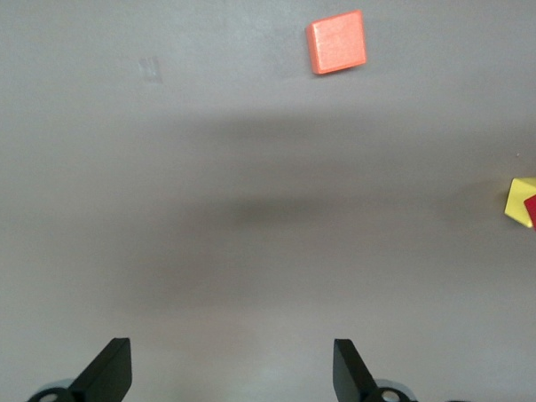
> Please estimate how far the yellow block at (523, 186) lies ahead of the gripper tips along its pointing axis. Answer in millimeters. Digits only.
271
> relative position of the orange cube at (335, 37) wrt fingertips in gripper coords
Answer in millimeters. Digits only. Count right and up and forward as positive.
[91, 224, 196]
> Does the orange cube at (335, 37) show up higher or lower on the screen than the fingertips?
higher
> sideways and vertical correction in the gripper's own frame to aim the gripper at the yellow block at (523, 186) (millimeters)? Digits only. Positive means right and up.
[346, 77]
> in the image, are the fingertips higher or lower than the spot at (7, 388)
higher
